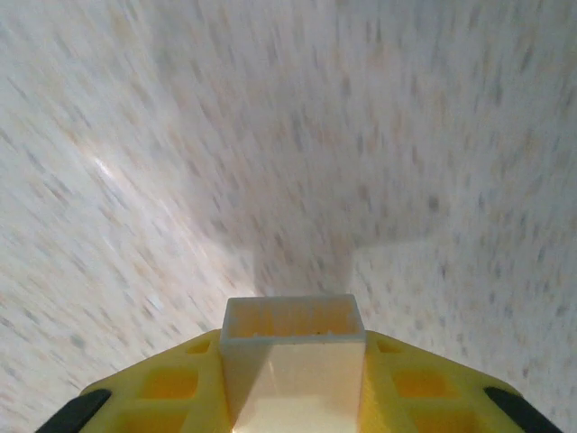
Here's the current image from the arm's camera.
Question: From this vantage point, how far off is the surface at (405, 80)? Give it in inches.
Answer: 4.1 inches.

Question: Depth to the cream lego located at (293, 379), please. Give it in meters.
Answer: 0.079 meters.

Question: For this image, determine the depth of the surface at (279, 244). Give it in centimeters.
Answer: 11.9 centimeters.

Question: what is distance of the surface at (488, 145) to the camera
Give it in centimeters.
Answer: 10.9 centimeters.

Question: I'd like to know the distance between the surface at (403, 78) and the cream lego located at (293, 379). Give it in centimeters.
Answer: 8.8 centimeters.

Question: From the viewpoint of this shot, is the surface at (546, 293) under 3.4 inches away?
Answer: No.

